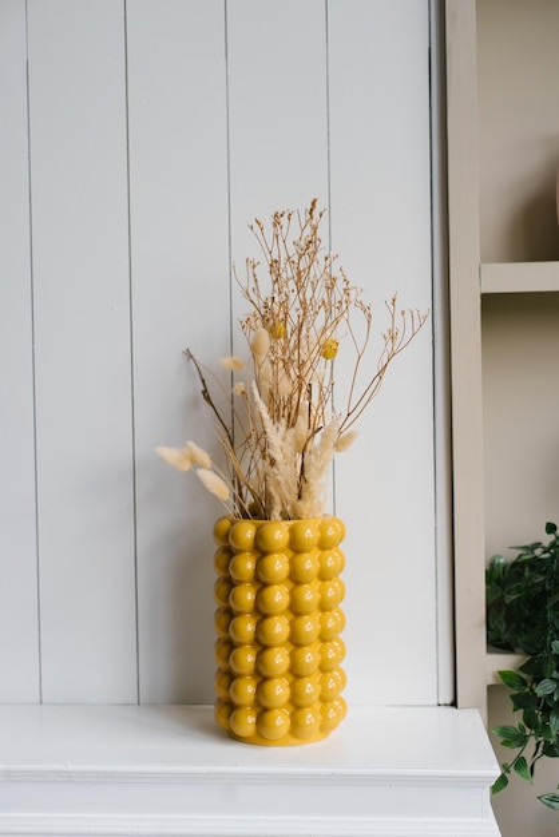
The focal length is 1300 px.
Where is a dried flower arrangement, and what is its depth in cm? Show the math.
Pixel: (290, 376)
Edges: (253, 518), (322, 210)
Size in pixels = sqrt((322 - 253)^2 + (518 - 210)^2) = 316 px
Actual size ≈ 29.9 cm
Distance from the camera = focal length * actual size / size in pixels = 1300 * 29.9 / 316 = 123.0 cm
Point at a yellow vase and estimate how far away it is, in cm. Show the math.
Pixel: (278, 630)
Edges: (278, 523), (278, 745)
Size in pixels = 745 - 523 = 222 px
Actual size ≈ 20.2 cm
Distance from the camera = focal length * actual size / size in pixels = 1300 * 20.2 / 222 = 118.3 cm
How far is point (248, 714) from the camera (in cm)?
118.6
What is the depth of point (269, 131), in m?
1.31
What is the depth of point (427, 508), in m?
1.30
